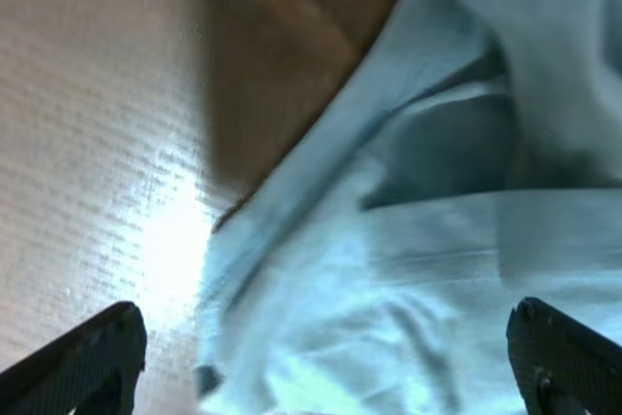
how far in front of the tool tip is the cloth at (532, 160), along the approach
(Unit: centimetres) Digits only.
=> 5.5
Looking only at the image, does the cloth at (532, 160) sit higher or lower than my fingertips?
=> higher
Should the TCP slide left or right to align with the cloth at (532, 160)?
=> right
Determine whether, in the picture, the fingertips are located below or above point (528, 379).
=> above
